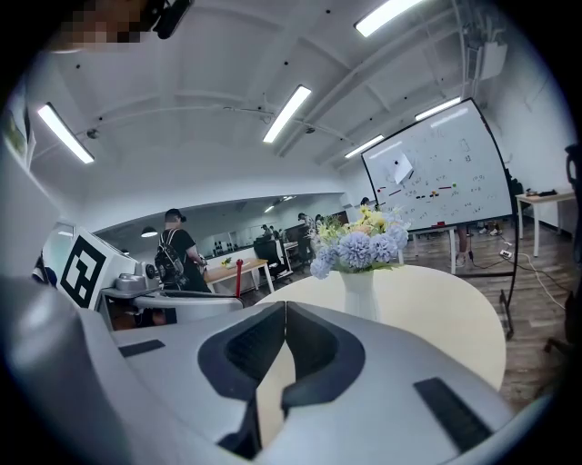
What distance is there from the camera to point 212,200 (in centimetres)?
270.8

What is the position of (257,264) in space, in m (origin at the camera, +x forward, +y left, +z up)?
(2.141, 0.498, -0.487)

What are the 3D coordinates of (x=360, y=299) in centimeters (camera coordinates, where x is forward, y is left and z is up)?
(24.9, -14.8, -13.4)

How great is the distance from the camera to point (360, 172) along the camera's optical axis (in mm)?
4188

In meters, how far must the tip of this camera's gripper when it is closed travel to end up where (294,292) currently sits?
0.707

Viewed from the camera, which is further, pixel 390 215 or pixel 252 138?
pixel 252 138

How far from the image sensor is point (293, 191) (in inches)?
146.73

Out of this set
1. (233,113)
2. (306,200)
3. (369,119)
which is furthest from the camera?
(306,200)

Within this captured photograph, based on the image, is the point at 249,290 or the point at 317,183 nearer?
the point at 249,290

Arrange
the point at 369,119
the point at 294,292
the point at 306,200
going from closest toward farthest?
the point at 294,292, the point at 369,119, the point at 306,200

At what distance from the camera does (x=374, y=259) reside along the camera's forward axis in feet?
0.618

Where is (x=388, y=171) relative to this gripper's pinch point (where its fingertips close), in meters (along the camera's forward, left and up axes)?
(0.933, -0.933, 0.642)

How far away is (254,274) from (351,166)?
15.722ft

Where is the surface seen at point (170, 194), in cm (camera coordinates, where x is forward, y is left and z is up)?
(228.5, 247.6, 83.4)

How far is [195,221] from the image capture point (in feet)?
12.098

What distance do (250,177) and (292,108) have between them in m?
1.968

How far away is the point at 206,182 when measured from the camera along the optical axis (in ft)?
8.744

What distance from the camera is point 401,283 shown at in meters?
0.495

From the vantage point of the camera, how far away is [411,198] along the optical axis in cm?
92.9

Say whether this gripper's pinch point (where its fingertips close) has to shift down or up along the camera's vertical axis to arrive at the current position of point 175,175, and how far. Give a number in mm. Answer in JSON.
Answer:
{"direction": "up", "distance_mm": 1325}

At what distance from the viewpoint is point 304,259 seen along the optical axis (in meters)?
3.383

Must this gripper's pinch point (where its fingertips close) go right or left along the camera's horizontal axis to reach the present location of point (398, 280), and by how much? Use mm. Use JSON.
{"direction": "right", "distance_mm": 527}

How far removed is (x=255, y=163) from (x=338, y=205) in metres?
3.800

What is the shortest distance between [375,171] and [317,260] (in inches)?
54.26

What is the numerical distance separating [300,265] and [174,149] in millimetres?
4202

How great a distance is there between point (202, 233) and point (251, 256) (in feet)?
6.800
